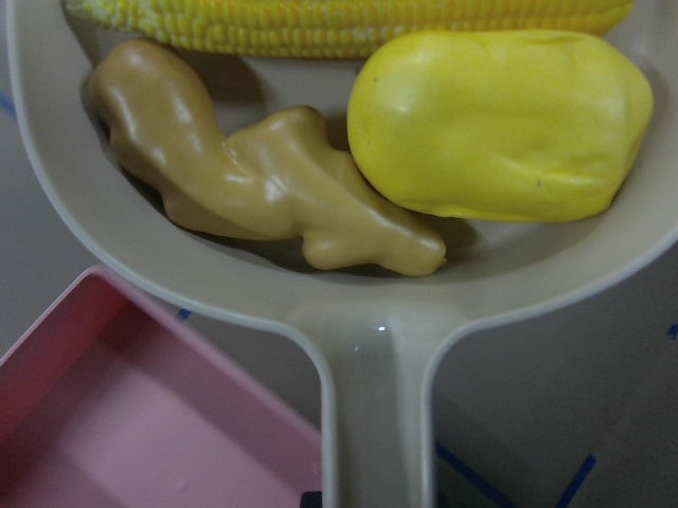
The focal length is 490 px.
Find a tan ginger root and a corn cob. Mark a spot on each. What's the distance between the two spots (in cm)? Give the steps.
Tan ginger root: pixel (269, 182), depth ≈ 16.3 cm
Corn cob: pixel (307, 29), depth ≈ 15.8 cm
Gap in the image plane ≈ 5.0 cm
Depth gap = 16.3 - 15.8 = 0.5 cm
Straight-line distance = √(gap in the image plane² + depth gap²) = √(5.0² + 0.5²) = 5.0 cm
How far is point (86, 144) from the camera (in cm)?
16.4
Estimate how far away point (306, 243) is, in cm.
17.2
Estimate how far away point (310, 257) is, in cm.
17.1
